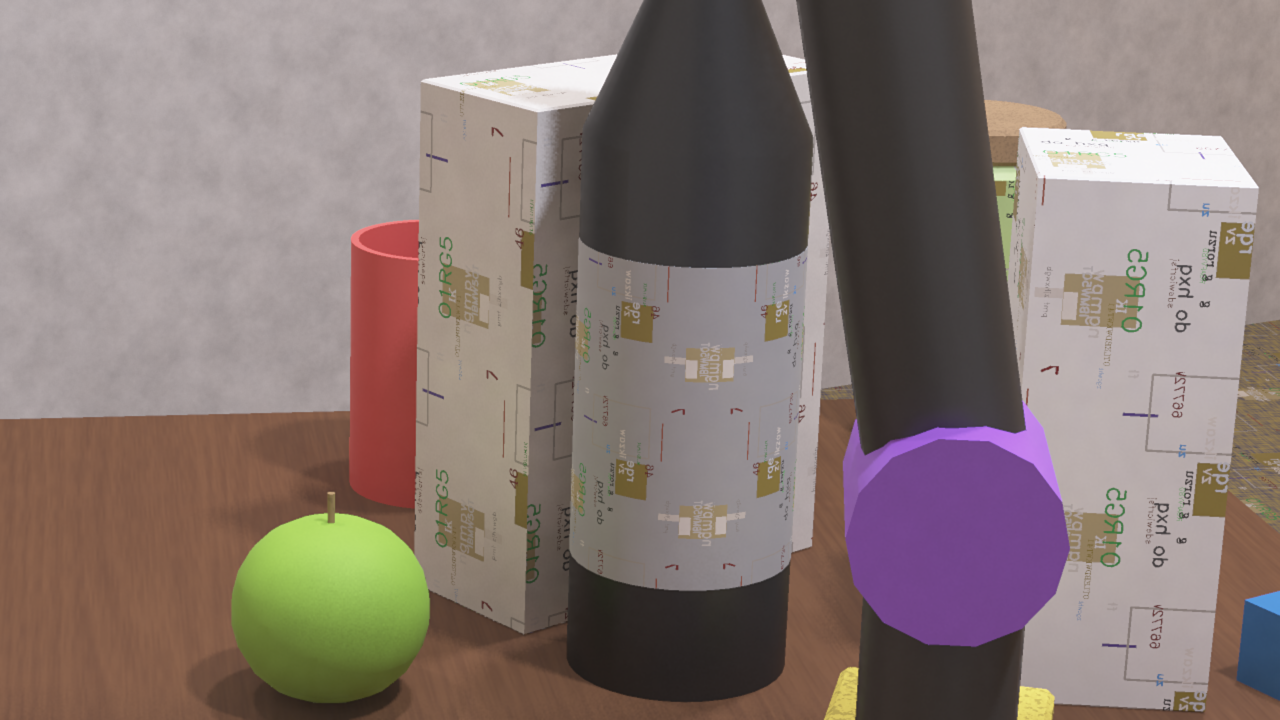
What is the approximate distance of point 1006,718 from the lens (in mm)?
691

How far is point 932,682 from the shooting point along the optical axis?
0.680 metres

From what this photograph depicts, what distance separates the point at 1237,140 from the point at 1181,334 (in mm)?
3902

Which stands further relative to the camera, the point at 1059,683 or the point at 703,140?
the point at 1059,683

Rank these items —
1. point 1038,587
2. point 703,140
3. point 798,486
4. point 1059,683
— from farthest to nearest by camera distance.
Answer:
point 798,486 → point 1059,683 → point 703,140 → point 1038,587

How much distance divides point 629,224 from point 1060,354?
147 mm

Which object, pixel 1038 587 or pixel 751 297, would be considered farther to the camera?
pixel 751 297

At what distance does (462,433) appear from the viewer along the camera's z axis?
978 millimetres

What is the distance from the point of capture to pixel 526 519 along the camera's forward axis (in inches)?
37.75

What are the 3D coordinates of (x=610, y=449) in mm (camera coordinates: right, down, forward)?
(-10, 29, 905)

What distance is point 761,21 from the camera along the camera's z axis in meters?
0.883

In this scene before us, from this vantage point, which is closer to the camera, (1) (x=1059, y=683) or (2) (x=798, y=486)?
(1) (x=1059, y=683)

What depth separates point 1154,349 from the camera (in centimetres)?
89.2

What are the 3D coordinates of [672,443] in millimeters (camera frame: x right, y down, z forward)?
(11, 27, 895)

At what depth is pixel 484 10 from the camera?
386.1cm

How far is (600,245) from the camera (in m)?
0.892

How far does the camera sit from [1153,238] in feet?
2.894

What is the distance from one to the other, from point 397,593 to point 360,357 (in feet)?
0.717

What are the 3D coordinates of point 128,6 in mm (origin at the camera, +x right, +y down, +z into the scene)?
(-666, -460, 3586)

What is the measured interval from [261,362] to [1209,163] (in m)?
3.006

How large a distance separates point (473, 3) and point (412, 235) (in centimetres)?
276.4

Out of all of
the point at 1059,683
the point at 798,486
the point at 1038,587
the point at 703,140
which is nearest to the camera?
the point at 1038,587

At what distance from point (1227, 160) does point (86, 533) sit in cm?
45.0
